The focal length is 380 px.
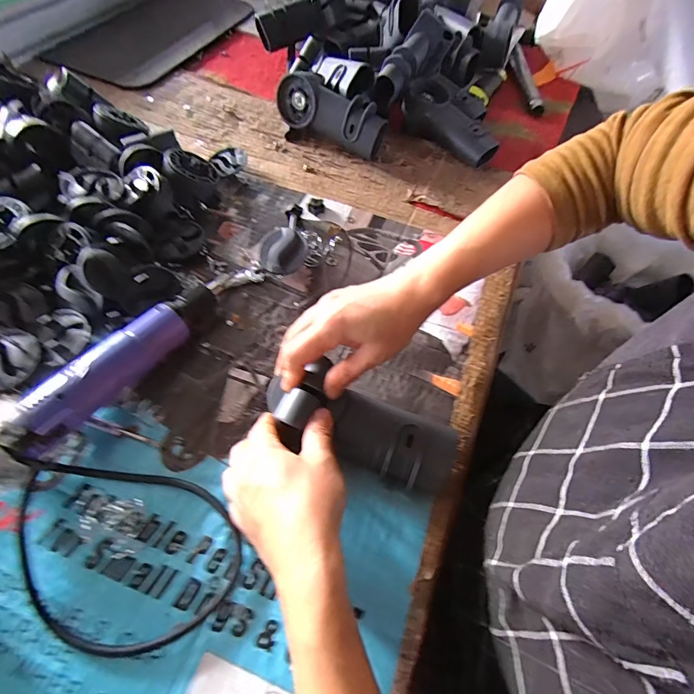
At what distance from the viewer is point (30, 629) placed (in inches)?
10.33

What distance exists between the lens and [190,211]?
0.478 m

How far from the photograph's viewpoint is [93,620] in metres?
0.267

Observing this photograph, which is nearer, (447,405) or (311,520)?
(311,520)

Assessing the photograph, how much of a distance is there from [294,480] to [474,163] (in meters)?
0.522

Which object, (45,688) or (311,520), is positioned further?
(45,688)

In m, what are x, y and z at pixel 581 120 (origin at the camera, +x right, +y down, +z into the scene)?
(0.507, -0.491, 0.828)

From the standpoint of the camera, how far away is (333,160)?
547mm

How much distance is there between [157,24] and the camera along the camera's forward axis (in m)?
0.782

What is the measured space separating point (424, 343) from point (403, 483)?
0.150 m

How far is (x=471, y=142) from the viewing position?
21.70 inches

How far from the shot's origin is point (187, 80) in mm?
643

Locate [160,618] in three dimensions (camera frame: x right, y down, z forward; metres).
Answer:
(-0.132, 0.193, 0.271)

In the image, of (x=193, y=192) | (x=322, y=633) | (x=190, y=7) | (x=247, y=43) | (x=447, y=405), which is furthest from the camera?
(x=190, y=7)

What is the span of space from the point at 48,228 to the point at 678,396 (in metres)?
0.536

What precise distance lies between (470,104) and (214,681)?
2.463 ft

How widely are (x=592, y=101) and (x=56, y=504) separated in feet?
3.531

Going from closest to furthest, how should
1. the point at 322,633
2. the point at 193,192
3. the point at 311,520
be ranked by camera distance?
1. the point at 322,633
2. the point at 311,520
3. the point at 193,192

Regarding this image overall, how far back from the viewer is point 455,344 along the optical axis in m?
0.403

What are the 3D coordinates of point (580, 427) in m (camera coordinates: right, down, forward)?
(0.137, 0.048, 0.225)

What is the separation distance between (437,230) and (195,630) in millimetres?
472

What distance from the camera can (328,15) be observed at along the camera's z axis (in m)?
0.656

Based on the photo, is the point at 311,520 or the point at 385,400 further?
the point at 385,400
